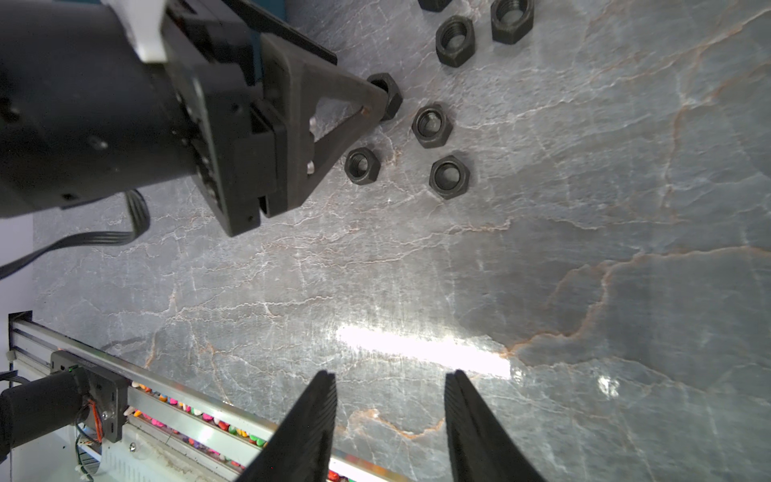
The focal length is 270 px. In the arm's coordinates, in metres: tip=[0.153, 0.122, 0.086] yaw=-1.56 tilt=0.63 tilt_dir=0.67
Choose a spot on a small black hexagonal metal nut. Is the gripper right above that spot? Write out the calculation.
Small black hexagonal metal nut: pixel (451, 174)
Going straight down, the gripper lands at: (437, 328)
Offset right in the image ≈ 0.009 m
Offset up in the image ≈ 0.086 m
Image right, in the arm's axes = (cos(yaw), sin(yaw)) = (cos(-1.56), sin(-1.56)) = (0.011, -1.000)
Image up, in the arm's axes = (-sin(yaw), cos(yaw)) = (1.000, 0.011)
Move = offset right × image right + offset up × image up = 0.009 × (0.011, -1.000) + 0.086 × (1.000, 0.011) = (0.086, -0.008) m
New position = tip + move = (0.153, 0.122) + (0.086, -0.008) = (0.239, 0.114) m
Length of the move = √(0.086² + (-0.008)²) = 0.086 m
Lined up (within 0.02 m)? 0.086 ≥ 0.02, so no
